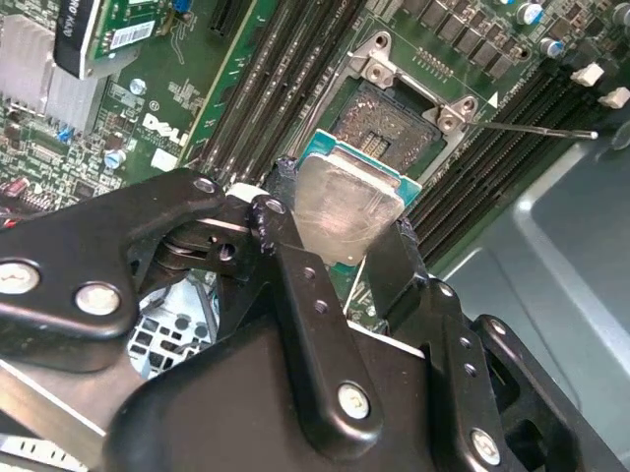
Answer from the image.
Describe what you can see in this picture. My black gripper fingers are holding a processor chip near an open socket on a green Dell circuit board, with rows of dark memory slots on either side.
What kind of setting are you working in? I'm working inside an open computer case, above its motherboard.
What depth does the camera see the cpu at (346,207) at? Measure in inches. It's roughly 5.7 inches from the lens.
How far into the scene is the thin locking lever at (541,130), counting from the camera? Measure in inches. It's roughly 6.1 inches from the lens.
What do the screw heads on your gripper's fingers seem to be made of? Shiny metal
the depth at point (282,26)? Measure in inches. Point (282,26) sits about 7.1 inches away.
